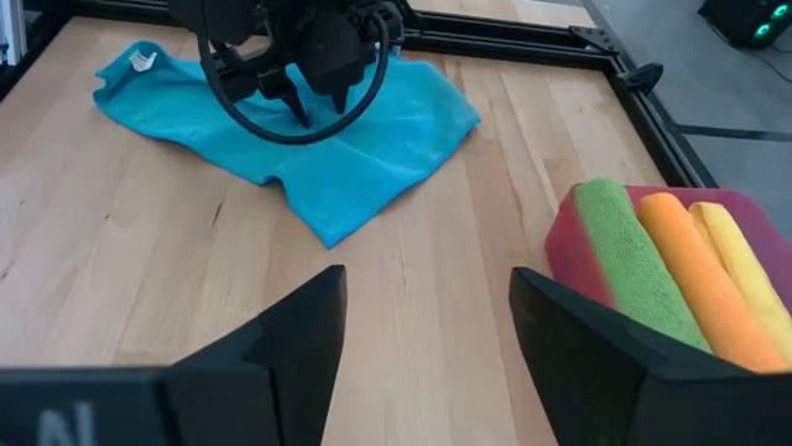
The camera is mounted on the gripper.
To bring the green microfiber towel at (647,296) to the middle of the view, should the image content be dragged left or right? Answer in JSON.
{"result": "left"}
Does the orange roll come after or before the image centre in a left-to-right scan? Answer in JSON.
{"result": "after"}
